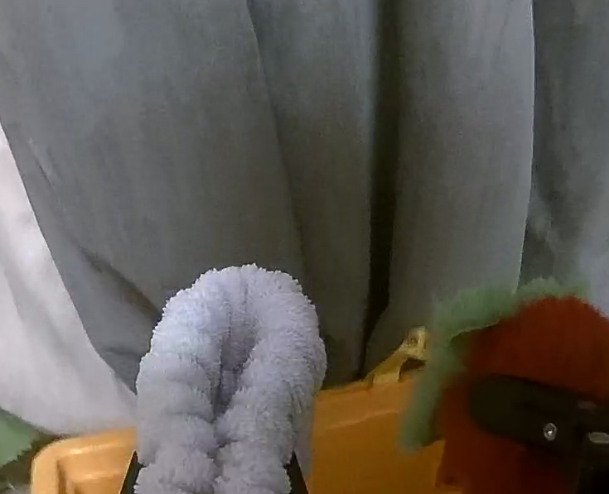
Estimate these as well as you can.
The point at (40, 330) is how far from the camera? Around 294 mm.
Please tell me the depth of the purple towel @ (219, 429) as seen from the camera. 96 mm.
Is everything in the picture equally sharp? No, the red and green items on the right look blurry compared with the fluffy cloth near the middle.
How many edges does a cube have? A cube has twelve edges.
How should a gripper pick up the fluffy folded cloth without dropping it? Pinch it firmly through several layers of the fabric, since soft cloth can slip or unfold.
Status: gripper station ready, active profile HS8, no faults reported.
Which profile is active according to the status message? HS8
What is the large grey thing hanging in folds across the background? It looks like a grey curtain or a draped sheet of fabric.
